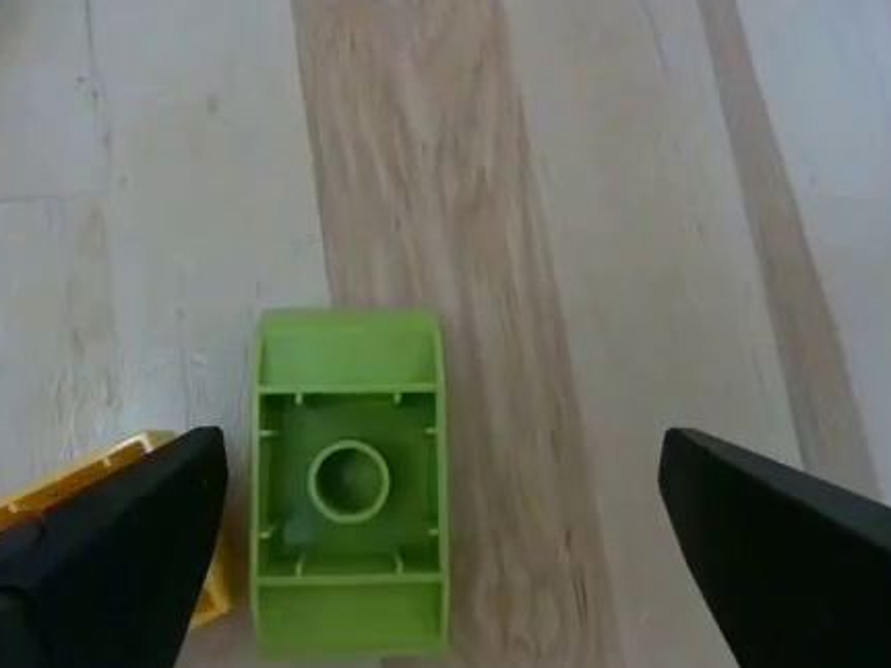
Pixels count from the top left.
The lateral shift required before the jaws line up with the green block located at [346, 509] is 1.8 centimetres left.
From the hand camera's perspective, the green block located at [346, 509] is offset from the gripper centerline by 0.8 centimetres down.
